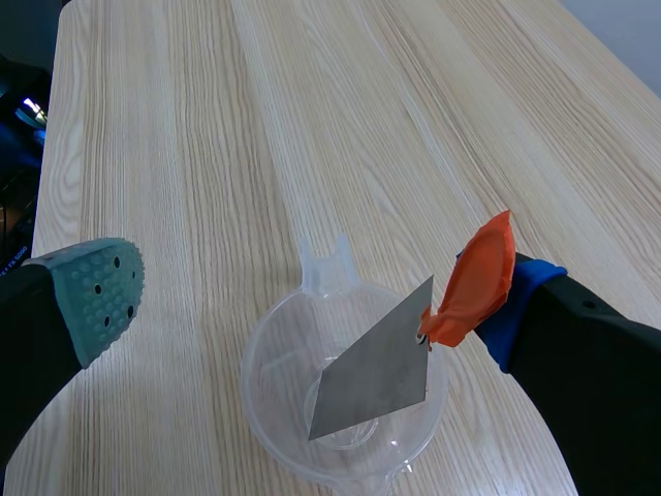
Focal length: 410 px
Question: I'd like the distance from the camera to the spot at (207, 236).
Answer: Roughly 12.6 in from the viewpoint.

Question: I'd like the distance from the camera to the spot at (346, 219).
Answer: Roughly 13.0 in from the viewpoint.

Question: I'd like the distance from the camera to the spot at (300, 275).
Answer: Roughly 12.0 in from the viewpoint.

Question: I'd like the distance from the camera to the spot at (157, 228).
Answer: Roughly 12.8 in from the viewpoint.

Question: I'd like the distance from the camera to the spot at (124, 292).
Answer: Roughly 4.0 in from the viewpoint.

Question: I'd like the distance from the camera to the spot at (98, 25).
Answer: Roughly 18.3 in from the viewpoint.

